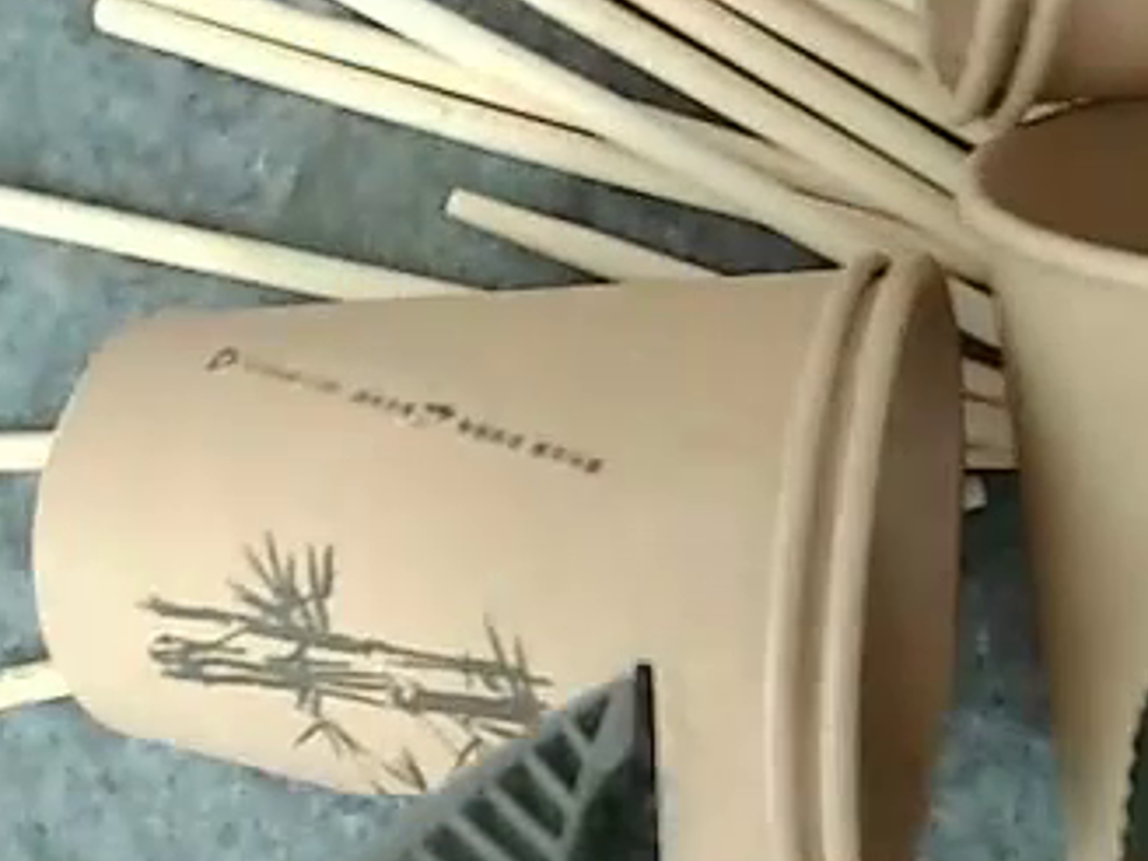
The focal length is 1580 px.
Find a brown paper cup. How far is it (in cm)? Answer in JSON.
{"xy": [351, 537], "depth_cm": 16.0}
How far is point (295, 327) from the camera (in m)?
0.178
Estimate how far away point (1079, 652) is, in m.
0.166
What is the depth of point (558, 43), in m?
0.220
